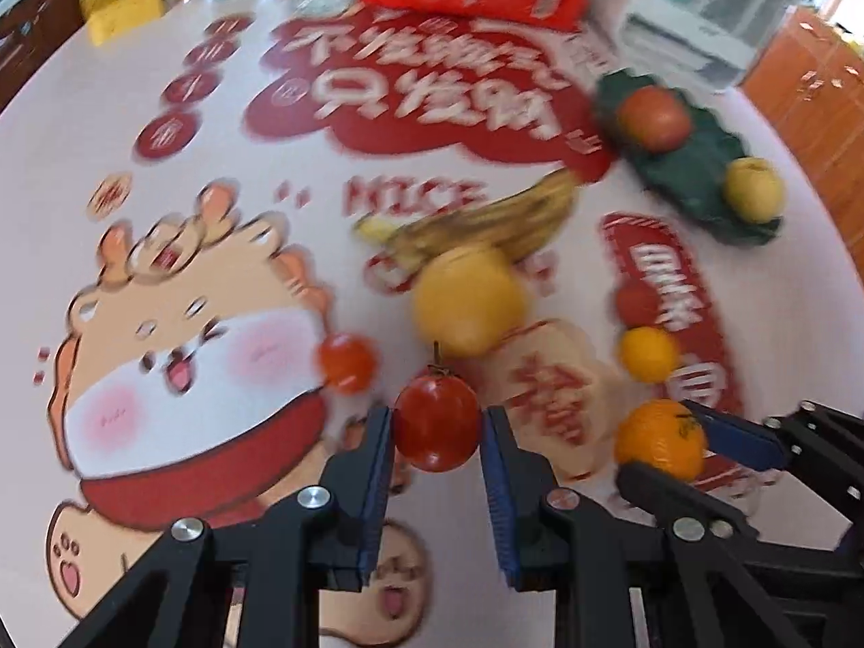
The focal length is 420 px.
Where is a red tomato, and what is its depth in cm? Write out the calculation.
Position in the image: (436, 423)
Edges: (396, 419), (481, 419)
Apparent size = 481 - 396 = 85 px
True size ≈ 2.4 cm
Depth = focal length · true size / apparent size = 420 · 2.4 / 85 = 11.9 cm
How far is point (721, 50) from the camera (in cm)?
39.5
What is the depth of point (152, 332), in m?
0.19
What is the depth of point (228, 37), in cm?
33.2
